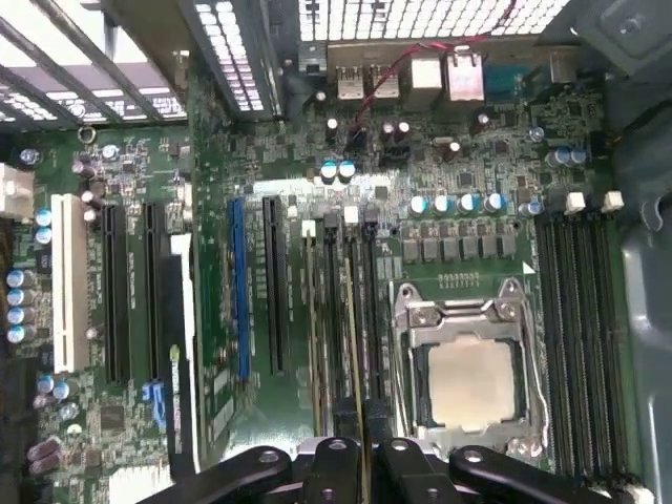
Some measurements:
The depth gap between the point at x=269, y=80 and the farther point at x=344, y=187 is 39 mm.
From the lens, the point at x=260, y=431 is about 212 mm away.
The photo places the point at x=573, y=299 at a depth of 218 mm.
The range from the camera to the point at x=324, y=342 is 214 mm.
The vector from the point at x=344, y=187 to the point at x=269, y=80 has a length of 66 mm.
